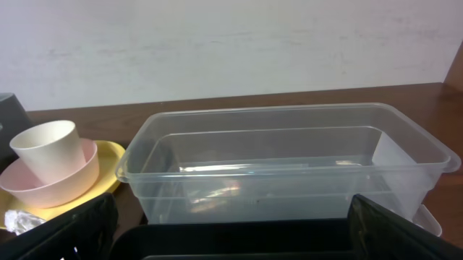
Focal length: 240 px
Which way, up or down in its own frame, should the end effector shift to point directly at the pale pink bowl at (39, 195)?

To aim directly at the pale pink bowl at (39, 195), the end effector must shift, in its own frame, down.

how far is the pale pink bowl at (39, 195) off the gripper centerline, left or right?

Roughly 23.8 centimetres to the left for the pale pink bowl at (39, 195).

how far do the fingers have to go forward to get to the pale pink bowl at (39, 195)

Still 15.6 centimetres.

